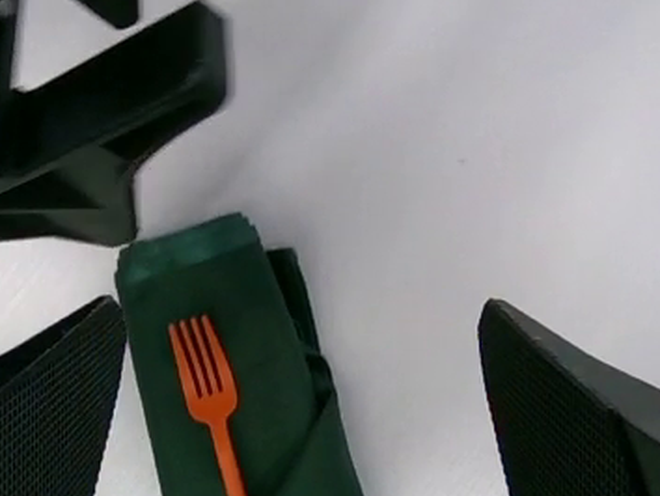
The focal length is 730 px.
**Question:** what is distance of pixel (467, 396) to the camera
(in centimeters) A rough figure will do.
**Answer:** 35 cm, roughly.

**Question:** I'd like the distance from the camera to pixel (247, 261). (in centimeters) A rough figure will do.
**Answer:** 32 cm, roughly.

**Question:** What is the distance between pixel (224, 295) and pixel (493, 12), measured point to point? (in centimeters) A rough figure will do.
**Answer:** Close to 20 cm.

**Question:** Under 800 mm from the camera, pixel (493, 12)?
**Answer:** Yep.

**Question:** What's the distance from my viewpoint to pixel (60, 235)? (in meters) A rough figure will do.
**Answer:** 0.21 m or so.

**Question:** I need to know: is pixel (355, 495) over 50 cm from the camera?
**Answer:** Nope.

